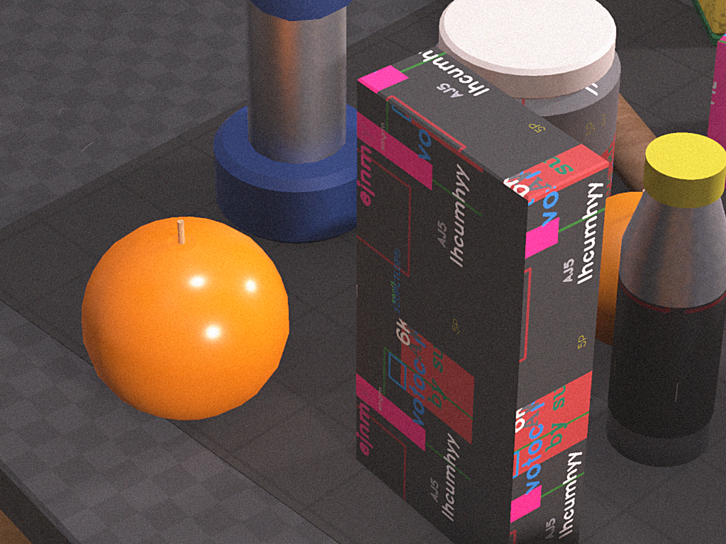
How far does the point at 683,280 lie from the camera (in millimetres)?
900

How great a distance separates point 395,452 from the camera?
93.2 cm

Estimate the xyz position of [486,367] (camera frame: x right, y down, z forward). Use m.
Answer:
(0.044, 0.034, 0.854)

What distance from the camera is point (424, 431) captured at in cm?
90.8

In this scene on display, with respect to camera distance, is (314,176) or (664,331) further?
(314,176)

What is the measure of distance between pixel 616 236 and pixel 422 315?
5.34 inches

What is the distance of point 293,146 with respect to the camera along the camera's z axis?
1.055 metres

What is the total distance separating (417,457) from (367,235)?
0.303ft

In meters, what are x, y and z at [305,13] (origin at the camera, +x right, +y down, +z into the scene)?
(-0.024, -0.107, 1.004)

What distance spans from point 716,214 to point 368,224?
0.130m

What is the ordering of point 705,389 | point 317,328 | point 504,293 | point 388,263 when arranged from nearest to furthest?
point 504,293, point 388,263, point 705,389, point 317,328

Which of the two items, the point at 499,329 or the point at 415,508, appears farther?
the point at 415,508

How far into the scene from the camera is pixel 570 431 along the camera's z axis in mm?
878

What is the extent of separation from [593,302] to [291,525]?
163 mm

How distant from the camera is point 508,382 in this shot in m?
0.847

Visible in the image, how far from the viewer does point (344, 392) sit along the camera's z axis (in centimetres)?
99.3

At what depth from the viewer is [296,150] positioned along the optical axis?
3.465 feet
